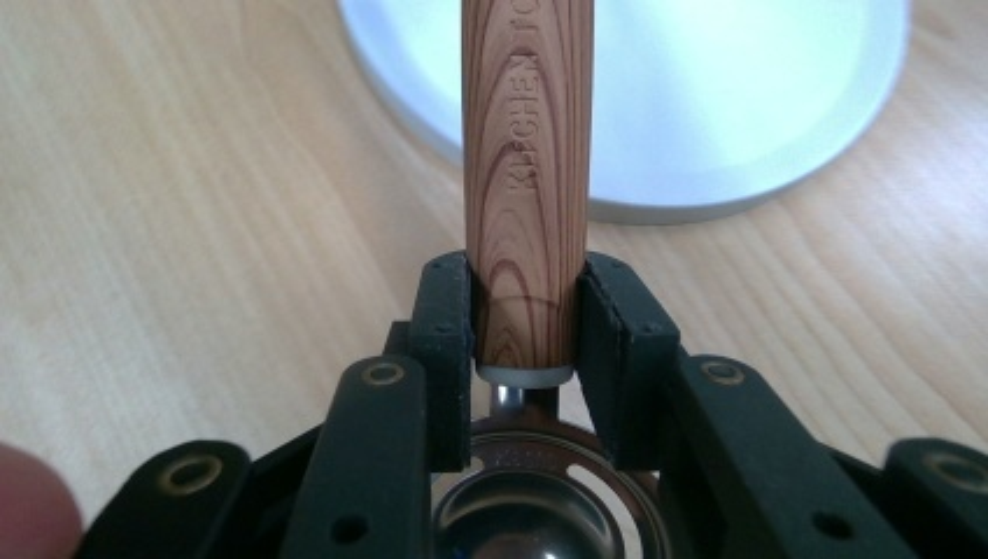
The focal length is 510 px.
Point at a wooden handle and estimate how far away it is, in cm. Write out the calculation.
Pixel: (525, 36)
Edges: (467, 193), (586, 193)
Span in the image = 586 - 467 = 119 px
Actual span: about 2.1 cm
Depth = focal length * actual span / span in the image = 510 * 2.1 / 119 = 9.0 cm
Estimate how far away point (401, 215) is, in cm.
15.6
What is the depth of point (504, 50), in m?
0.084
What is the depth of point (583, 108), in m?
0.089
